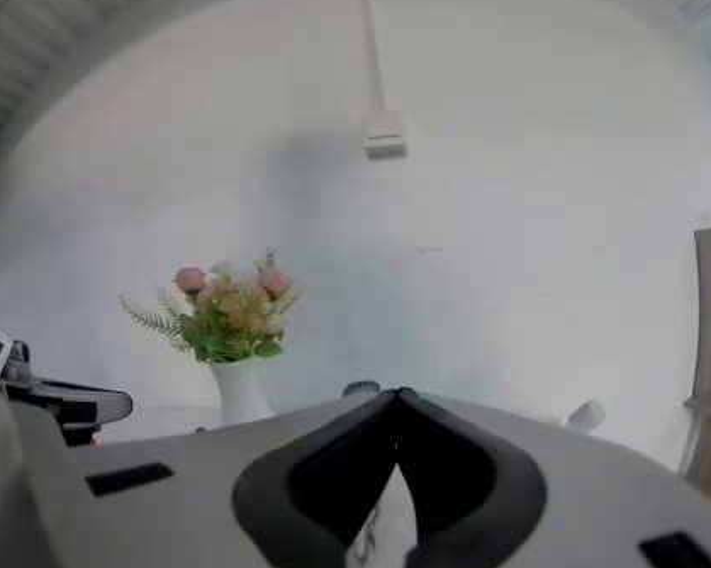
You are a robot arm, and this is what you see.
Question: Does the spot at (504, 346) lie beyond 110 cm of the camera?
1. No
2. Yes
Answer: 1. No

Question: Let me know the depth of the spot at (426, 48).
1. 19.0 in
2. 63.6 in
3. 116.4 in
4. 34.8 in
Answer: 1. 19.0 in

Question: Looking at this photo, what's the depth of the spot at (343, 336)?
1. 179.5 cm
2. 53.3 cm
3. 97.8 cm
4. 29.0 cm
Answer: 2. 53.3 cm

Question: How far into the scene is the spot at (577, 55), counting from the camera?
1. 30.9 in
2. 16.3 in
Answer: 2. 16.3 in

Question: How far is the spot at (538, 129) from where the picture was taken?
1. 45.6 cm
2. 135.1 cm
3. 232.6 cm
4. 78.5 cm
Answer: 1. 45.6 cm

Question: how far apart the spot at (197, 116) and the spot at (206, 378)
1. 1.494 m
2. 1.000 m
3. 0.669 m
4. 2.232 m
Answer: 3. 0.669 m

